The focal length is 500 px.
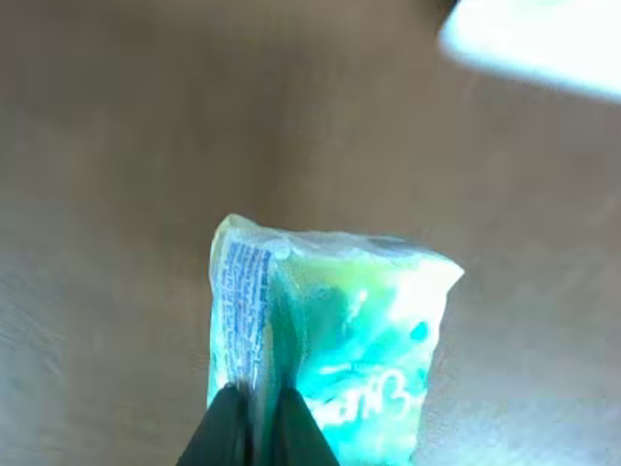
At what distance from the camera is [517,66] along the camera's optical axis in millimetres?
175

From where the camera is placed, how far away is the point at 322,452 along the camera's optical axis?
68 millimetres

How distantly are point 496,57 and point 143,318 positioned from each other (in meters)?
0.153

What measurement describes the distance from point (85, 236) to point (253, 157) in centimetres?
6.9

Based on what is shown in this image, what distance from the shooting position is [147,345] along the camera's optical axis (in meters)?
0.181

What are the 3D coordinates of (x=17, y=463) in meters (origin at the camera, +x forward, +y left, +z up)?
(0.183, 0.115, -0.091)

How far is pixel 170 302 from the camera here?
180 millimetres

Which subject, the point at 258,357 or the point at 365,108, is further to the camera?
the point at 365,108

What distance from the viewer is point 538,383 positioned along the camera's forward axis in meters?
0.187

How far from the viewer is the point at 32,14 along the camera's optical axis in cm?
17.0

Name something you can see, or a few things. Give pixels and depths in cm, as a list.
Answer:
- green packet (351, 339): 10.5 cm

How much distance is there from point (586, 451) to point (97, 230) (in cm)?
19.5

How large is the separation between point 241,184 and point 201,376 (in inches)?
2.87

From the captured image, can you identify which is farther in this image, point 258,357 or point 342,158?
point 342,158

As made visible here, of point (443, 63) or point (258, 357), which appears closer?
point (258, 357)

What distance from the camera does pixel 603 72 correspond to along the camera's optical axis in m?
0.166

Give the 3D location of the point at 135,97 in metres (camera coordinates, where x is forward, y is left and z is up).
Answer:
(0.174, 0.063, 0.049)

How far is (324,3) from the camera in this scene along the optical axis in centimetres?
17.4
